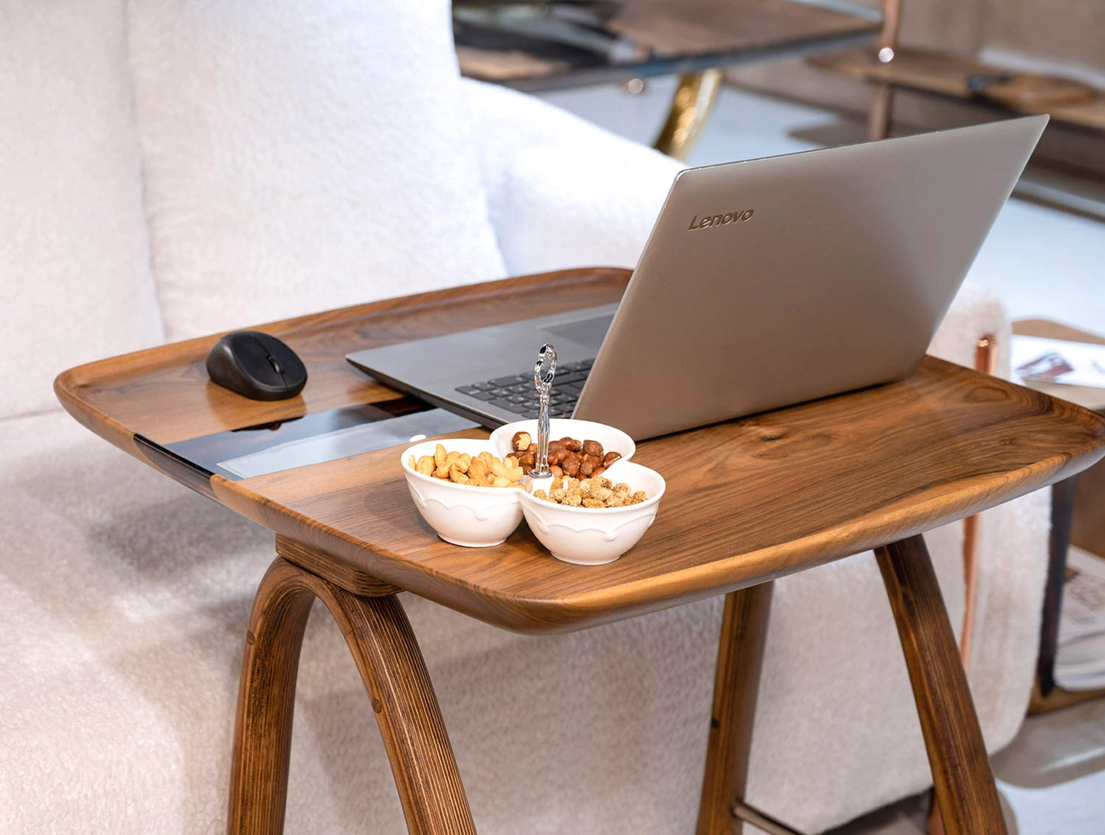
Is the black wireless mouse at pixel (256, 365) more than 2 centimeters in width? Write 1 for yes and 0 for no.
1

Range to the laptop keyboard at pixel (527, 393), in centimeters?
178.6 centimeters.

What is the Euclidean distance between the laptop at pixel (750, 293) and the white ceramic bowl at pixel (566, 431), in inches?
8.0 inches.

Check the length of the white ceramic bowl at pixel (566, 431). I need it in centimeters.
10.9 centimeters.

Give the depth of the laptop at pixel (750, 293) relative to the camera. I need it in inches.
65.3 inches.

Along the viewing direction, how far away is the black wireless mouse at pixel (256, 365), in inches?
71.3 inches.

